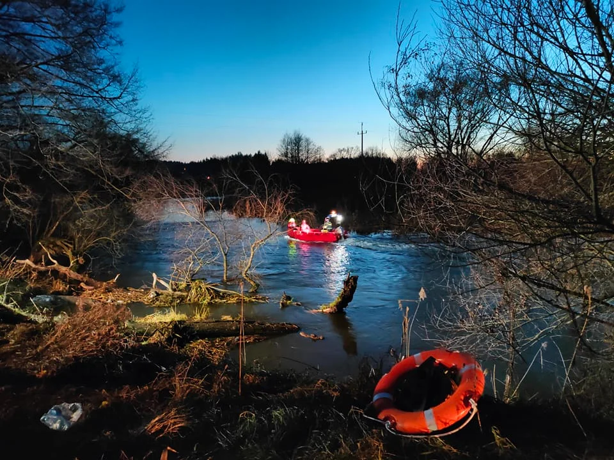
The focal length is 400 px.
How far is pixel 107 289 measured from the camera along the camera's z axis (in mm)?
13773

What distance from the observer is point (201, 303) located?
12.6 meters

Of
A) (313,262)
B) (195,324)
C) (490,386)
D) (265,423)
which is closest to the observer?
(265,423)

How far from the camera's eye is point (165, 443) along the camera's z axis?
4.00 m

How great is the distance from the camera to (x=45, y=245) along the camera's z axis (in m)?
16.0

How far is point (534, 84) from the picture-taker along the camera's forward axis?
3.72 metres

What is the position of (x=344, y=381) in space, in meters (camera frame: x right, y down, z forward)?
(0.60, 2.44, 6.46)

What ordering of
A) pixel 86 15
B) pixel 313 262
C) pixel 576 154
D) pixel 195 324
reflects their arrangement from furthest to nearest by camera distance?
pixel 313 262 > pixel 86 15 > pixel 195 324 > pixel 576 154

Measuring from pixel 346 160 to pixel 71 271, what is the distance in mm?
45554

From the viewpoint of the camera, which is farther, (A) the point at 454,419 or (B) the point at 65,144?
(B) the point at 65,144

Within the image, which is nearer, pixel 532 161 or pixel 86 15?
pixel 532 161

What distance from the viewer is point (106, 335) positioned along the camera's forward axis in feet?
23.1

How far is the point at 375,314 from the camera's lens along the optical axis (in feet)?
40.8

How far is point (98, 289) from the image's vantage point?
13508 millimetres

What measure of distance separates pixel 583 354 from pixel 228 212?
40.5 ft

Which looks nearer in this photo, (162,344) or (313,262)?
(162,344)

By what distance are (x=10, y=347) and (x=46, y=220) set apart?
36.9ft

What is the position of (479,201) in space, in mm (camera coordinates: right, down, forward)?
(1743, -288, 4062)

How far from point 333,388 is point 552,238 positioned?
3.67 metres

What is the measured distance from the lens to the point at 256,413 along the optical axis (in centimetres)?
448

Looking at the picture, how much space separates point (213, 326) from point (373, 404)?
5403 mm

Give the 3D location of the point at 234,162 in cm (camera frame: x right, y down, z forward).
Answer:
(-642, -597, 3553)

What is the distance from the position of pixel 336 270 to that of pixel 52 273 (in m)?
11.7
